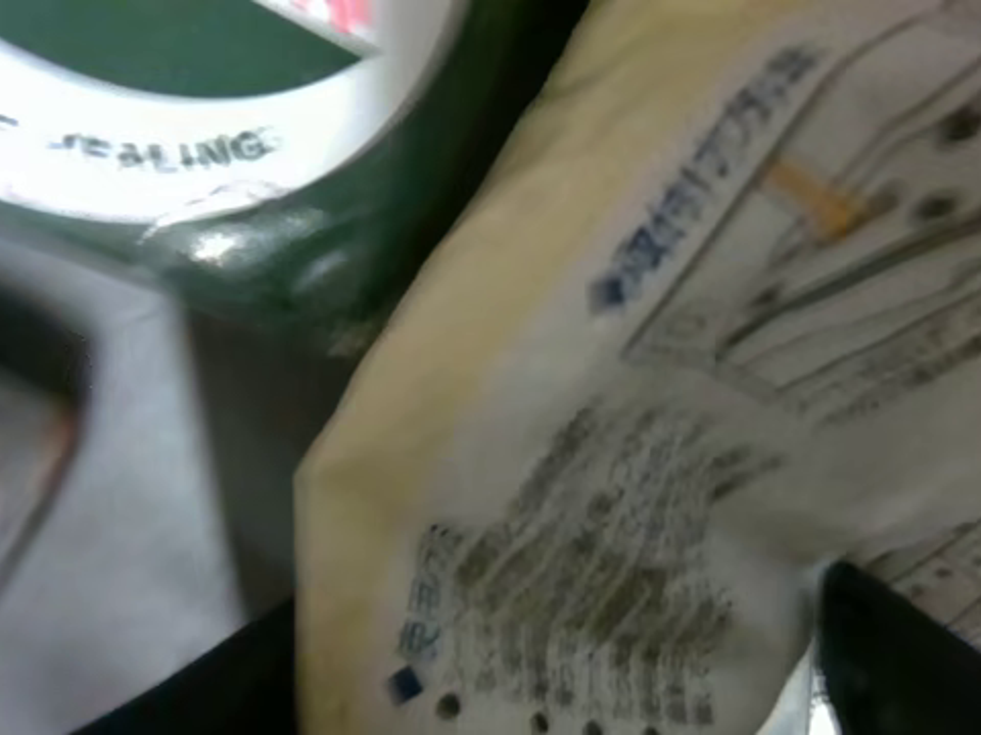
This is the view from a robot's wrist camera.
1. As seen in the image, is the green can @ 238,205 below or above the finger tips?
Above.
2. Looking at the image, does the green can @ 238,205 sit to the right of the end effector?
No.
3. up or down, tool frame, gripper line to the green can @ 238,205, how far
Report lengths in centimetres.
up: 5.9
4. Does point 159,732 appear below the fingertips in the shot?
Yes.
